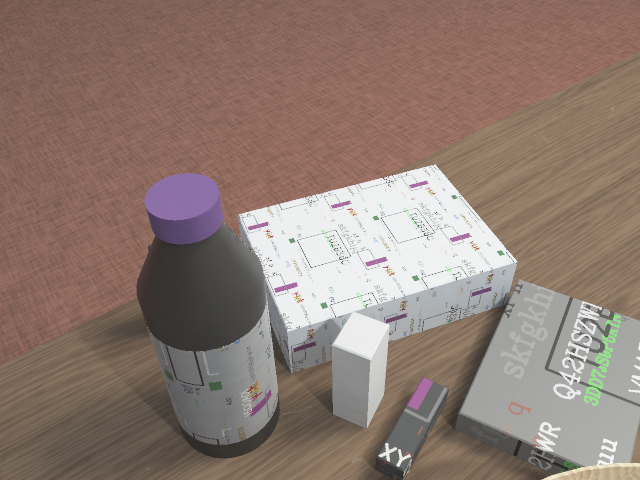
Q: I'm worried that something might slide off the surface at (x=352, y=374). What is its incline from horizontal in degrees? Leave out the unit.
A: 90
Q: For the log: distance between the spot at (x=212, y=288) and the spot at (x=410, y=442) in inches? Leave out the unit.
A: 5.7
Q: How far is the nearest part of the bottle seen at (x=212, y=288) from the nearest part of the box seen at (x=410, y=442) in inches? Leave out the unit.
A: 2.4
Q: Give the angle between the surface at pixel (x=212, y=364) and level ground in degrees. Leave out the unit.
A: 90
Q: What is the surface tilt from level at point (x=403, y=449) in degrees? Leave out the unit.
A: 0
